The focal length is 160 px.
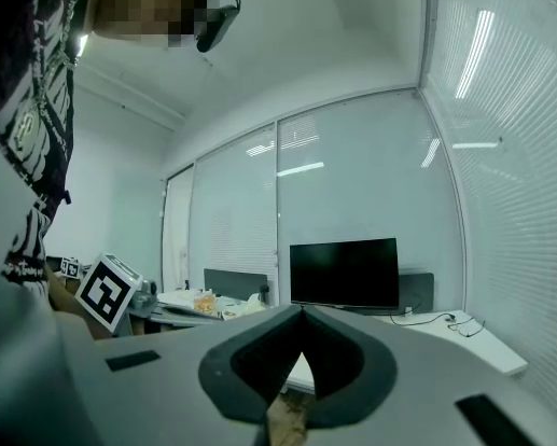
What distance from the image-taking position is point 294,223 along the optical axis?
1.19m

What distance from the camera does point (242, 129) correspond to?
1674mm

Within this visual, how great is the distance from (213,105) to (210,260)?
2.29 metres

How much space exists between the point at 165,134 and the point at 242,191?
2.75 meters

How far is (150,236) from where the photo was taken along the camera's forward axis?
7.591 feet

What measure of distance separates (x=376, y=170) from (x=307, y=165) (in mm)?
511

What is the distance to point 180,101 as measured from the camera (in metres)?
2.40

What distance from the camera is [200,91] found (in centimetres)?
225.5

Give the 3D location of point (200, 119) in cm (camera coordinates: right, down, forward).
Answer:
(-128.0, -165.8, 229.2)

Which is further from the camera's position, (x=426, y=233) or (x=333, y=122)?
(x=333, y=122)

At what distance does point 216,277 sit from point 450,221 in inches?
75.56

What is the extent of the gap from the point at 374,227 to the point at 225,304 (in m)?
1.21

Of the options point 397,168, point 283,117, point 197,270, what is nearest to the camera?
point 397,168

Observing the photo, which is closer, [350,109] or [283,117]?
[350,109]

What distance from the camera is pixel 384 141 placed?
3.025 ft

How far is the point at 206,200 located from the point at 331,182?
1.40m

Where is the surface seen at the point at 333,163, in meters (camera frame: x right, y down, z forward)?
(0.391, -0.439, 1.100)

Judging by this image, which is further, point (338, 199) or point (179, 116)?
point (179, 116)

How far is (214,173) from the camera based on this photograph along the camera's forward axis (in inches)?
71.14

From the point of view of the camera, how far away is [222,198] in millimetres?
1662

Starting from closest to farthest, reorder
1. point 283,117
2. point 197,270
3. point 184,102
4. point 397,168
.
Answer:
point 397,168 → point 283,117 → point 197,270 → point 184,102

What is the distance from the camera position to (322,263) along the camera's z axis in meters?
0.88

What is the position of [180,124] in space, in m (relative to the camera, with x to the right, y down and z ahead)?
(-1.967, -1.921, 2.743)
